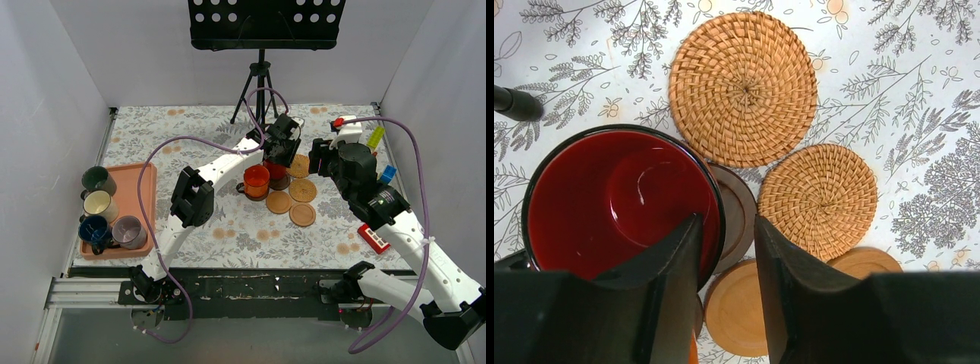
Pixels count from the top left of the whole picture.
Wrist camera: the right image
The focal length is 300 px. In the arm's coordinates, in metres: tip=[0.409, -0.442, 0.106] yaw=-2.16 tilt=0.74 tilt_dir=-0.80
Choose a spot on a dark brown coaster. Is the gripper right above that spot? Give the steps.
Dark brown coaster: pixel (737, 216)
Spot straight below the gripper: (728, 220)
Gap right in the image ≈ 0.019 m
Gap up in the image ≈ -0.020 m
Image right, in the arm's axes = (cos(yaw), sin(yaw)) = (cos(-2.16), sin(-2.16)) = (-0.556, -0.831)
Image up, in the arm's axes = (-sin(yaw), cos(yaw)) = (0.831, -0.556)
Move = gap right × image right + gap up × image up = 0.019 × (-0.556, -0.831) + (-0.020) × (0.831, -0.556) = (-0.027, -0.005) m
New position = tip + move = (0.409, -0.442) + (-0.027, -0.005) = (0.382, -0.447) m
Length of the move = √((-0.027)² + (-0.005)²) = 0.027 m
Lined up (within 0.02 m)? 0.027 ≥ 0.02, so no
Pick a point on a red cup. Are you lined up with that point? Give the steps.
Red cup: pixel (615, 200)
Spot straight below the gripper: (728, 220)
Gap right in the image ≈ -0.062 m
Gap up in the image ≈ 0.004 m
Image right, in the arm's axes = (cos(yaw), sin(yaw)) = (cos(-2.16), sin(-2.16)) = (-0.556, -0.831)
Image up, in the arm's axes = (-sin(yaw), cos(yaw)) = (0.831, -0.556)
Move = gap right × image right + gap up × image up = -0.062 × (-0.556, -0.831) + 0.004 × (0.831, -0.556) = (0.038, 0.049) m
New position = tip + move = (0.409, -0.442) + (0.038, 0.049) = (0.447, -0.393) m
Length of the move = √(0.038² + 0.049²) = 0.062 m
Lined up (within 0.02 m)? 0.062 ≥ 0.02, so no
